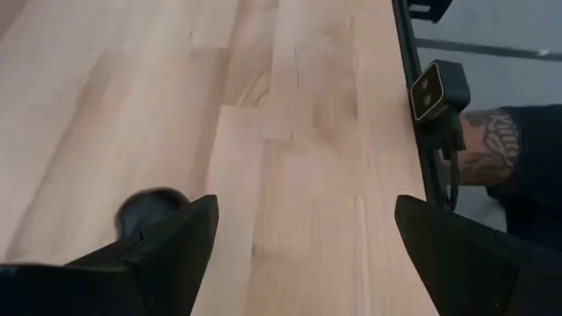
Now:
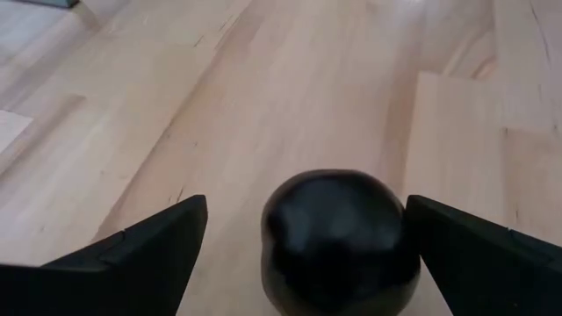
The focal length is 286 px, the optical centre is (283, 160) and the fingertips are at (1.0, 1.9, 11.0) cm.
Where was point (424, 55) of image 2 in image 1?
[226, 92]
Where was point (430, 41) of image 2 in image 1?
[230, 81]
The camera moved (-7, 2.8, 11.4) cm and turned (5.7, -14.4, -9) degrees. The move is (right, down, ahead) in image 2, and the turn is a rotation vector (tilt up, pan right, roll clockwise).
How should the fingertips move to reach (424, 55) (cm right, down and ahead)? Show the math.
Match in image 1: (226, 92)
Lens distortion: small
With the camera's turn undone = (226, 92) rotated by (-5.7, 14.4, 9) degrees = (308, 120)
Disparity in x = 308 - 424 = -116 px
Pixels from centre = 308 - 283 = 25 px
Depth = (focal length · move right - pixels from centre · move ahead) / disparity = (286 · (-7) - 25 · 11.4) / (-116) = (-2002 - 285) / (-116) = -2287 / (-116) = 19.7 cm
Right of the camera = (x - centre x) · depth / focal length = (424 - 283) · 19.7 / 286 = 9.7 cm
Down from the camera = (y - centre y) · depth / focal length = (55 - 160) · 19.7 / 286 = -7.2 cm
Offset = (right, down, depth) - fingertips = (9.7, -7.2, 19.7) - (1.0, 1.9, 11.0) = (8.7, -9.1, 8.7) cm
Between the fingers? no
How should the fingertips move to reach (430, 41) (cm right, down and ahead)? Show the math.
Match in image 1: (230, 81)
Lens distortion: small
With the camera's turn undone = (230, 81) rotated by (-5.7, 14.4, 9) degrees = (313, 110)
Disparity in x = 313 - 430 = -117 px
Pixels from centre = 313 - 283 = 30 px
Depth = (focal length · move right - pixels from centre · move ahead) / disparity = (286 · (-7) - 30 · 11.4) / (-117) = (-2002 - 342) / (-117) = -2344 / (-117) = 20.0 cm
Right of the camera ≈ 10.4 cm
Down from the camera ≈ -8.5 cm
Offset = (right, down, depth) - fingertips = (10.4, -8.5, 20.0) - (1.0, 1.9, 11.0) = (9.4, -10.4, 9.0) cm
Between the fingers? no
